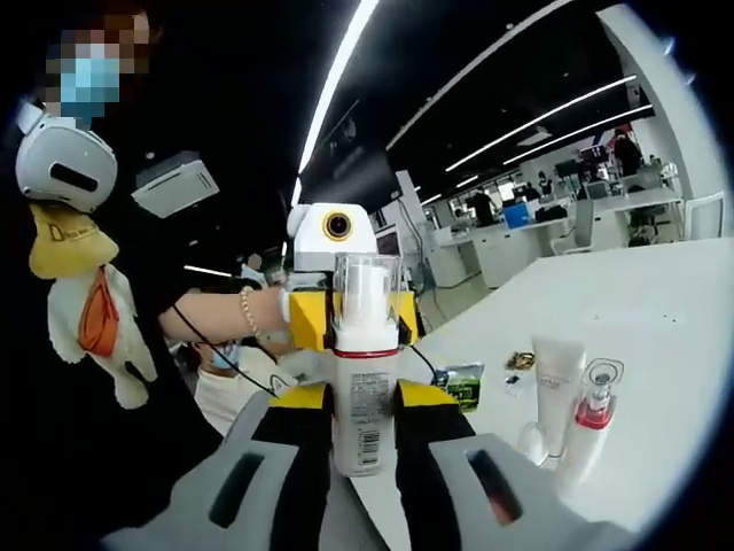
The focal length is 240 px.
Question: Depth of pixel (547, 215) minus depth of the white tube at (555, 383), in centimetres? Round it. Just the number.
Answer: 185

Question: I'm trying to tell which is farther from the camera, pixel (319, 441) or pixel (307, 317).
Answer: pixel (307, 317)

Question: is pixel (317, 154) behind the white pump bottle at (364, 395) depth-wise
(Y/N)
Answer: Y

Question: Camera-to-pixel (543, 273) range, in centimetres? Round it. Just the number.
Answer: 80

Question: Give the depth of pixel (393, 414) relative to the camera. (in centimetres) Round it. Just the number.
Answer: 10

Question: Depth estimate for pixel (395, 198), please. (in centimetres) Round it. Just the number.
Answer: 65

